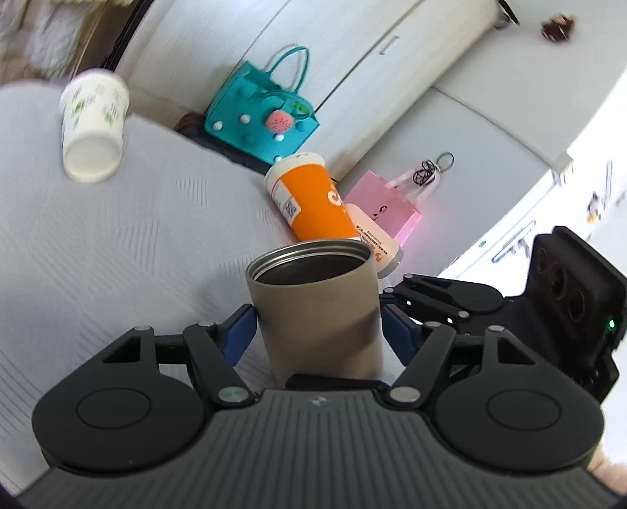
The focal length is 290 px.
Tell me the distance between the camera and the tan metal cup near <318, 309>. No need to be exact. 129 mm
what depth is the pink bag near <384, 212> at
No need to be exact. 1035 mm
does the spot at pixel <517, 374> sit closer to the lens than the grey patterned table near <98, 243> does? Yes
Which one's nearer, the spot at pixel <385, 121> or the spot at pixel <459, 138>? The spot at pixel <459, 138>
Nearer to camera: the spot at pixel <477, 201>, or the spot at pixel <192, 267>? The spot at pixel <192, 267>
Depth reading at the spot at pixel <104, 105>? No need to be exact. 168 mm
